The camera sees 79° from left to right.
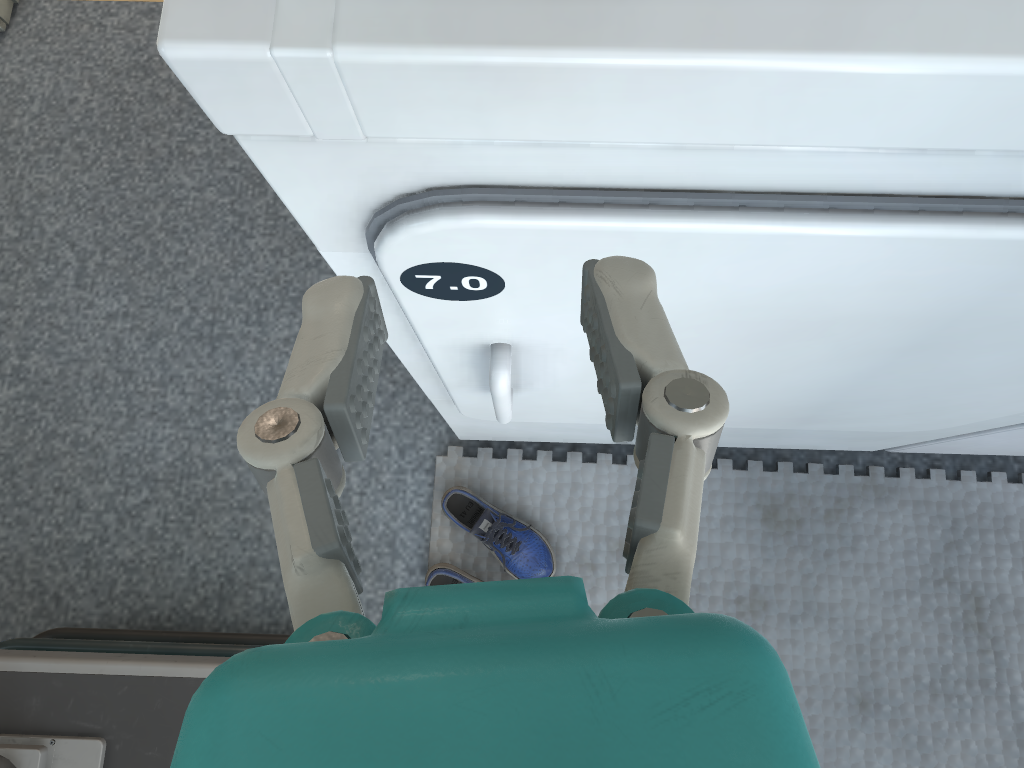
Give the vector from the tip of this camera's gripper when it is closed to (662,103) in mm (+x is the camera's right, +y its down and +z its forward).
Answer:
(50, -72, 65)

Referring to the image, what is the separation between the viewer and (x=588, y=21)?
0.169 meters

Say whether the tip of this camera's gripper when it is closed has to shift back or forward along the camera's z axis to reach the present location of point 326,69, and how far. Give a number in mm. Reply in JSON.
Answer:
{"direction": "forward", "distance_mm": 55}

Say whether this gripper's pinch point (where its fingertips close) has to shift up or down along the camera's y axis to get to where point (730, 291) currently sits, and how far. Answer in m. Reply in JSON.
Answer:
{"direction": "up", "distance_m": 0.034}

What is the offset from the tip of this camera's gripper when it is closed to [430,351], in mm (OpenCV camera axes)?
(-51, -12, 312)

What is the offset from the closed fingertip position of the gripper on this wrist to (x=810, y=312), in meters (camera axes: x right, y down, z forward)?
(0.163, -0.027, 0.211)

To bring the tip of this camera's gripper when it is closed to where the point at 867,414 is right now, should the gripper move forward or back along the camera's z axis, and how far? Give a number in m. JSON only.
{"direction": "forward", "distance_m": 0.501}

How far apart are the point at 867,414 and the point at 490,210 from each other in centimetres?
53.2

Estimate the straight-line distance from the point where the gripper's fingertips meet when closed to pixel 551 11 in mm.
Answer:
105

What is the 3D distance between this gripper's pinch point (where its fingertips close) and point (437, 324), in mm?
255

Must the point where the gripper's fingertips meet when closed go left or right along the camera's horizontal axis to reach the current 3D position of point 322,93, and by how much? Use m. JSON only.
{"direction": "left", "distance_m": 0.050}

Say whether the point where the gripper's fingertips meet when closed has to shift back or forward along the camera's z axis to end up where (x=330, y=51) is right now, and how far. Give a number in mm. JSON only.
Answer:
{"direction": "forward", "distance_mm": 49}

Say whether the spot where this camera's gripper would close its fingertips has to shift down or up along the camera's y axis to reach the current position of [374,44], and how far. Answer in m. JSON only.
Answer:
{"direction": "up", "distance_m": 0.081}

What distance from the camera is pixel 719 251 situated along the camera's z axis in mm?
260

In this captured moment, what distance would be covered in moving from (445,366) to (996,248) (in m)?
0.334

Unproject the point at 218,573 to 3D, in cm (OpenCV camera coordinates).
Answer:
(-47.9, 30.9, 102.0)

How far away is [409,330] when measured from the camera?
1.422 ft

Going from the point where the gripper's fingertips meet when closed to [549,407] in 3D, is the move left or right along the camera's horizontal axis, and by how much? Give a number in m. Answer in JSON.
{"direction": "right", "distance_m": 0.044}

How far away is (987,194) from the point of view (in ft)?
0.774

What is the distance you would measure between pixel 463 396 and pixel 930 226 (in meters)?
0.413
